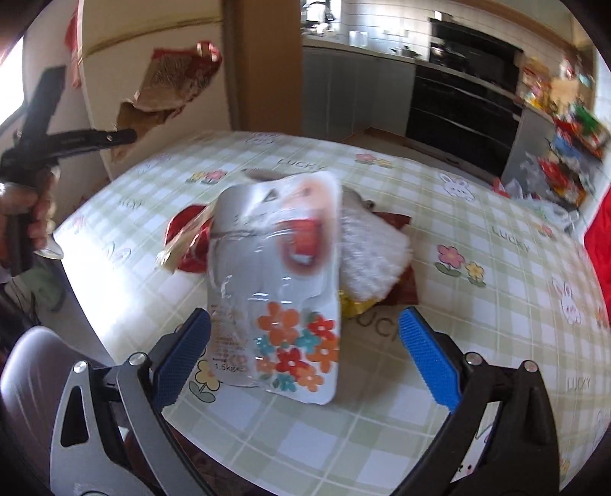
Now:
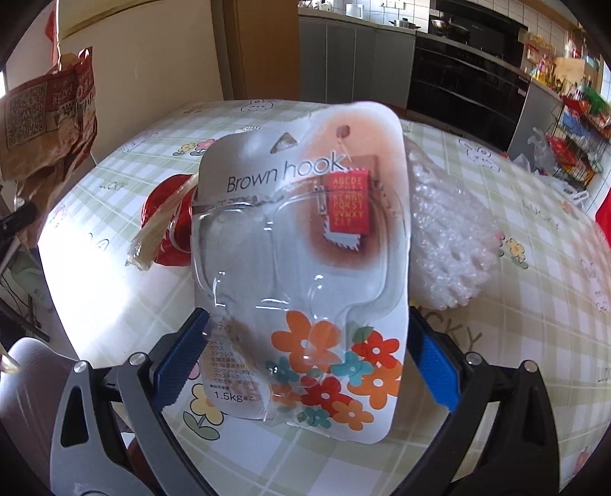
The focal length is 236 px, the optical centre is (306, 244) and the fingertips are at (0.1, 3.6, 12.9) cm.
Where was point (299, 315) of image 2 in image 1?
[275, 304]
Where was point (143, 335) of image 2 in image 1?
[161, 325]
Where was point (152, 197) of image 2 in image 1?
[175, 221]
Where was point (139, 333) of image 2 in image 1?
[158, 324]
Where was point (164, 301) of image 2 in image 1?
[179, 301]
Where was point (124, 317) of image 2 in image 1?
[146, 311]
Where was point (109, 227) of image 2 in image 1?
[130, 240]
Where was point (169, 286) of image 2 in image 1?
[184, 290]
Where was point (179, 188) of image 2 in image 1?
[196, 215]
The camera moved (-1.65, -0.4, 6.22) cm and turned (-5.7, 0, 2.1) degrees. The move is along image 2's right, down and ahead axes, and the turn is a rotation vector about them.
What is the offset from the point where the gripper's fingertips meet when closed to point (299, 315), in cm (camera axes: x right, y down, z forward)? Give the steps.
In image 1: (275, 304)
Lens distortion: small
With the camera's turn undone = (275, 304) rotated by (5.7, 0, -2.1) degrees = (277, 281)
Shift in y = 281 - 315 = -34 px
Pixels from centre = 281 - 244 = 37 px
Depth = (focal length × move down - pixels from centre × move ahead) / shift = (236 × (-0.4) - 37 × 6.22) / (-34) = (-94.4 - 230.14) / (-34) = -324.54 / (-34) = 9.5 cm
Right of the camera = (x - centre x) × depth / focal length = (299 - 306) × 9.5 / 236 = -0.3 cm
Down from the camera = (y - centre y) × depth / focal length = (315 - 244) × 9.5 / 236 = 2.9 cm
Offset = (right, down, depth) - fingertips = (-0.3, 2.9, 9.5) - (0.1, 3.6, 12.9) = (-0.4, -0.7, -3.4) cm
Between the fingers? maybe
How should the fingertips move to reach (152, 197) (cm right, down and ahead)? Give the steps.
In image 1: (175, 221)
Lens distortion: too large to triangulate
Depth ≈ 16.0 cm
Right of the camera ≈ -12.5 cm
Down from the camera ≈ -3.9 cm
Offset = (right, down, depth) - fingertips = (-12.5, -3.9, 16.0) - (0.1, 3.6, 12.9) = (-12.6, -7.5, 3.1) cm
Between the fingers? no
